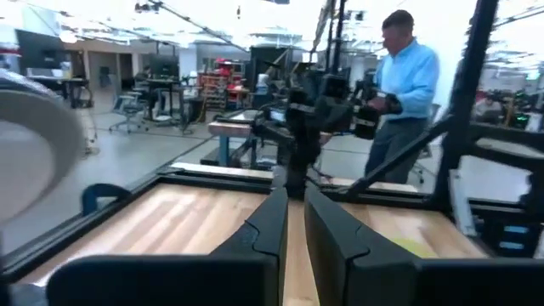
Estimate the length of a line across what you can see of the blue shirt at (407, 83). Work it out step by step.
Physical size ≈ 44.6 cm
Opposite edges: (405, 47), (409, 118)
Size in pixels = √((409 - 405)² + (118 - 47)²) = 71 px
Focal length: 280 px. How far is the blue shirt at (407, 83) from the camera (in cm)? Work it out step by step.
Depth = focal length · physical size / size in pixels = 280 · 44.6 / 71 = 175.9 cm
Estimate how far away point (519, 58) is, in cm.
352.4
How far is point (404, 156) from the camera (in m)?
0.658
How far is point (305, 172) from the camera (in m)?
0.698
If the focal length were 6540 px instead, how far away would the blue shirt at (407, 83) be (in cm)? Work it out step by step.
Depth = focal length · physical size / size in pixels = 6540 · 44.6 / 71 = 4108.2 cm
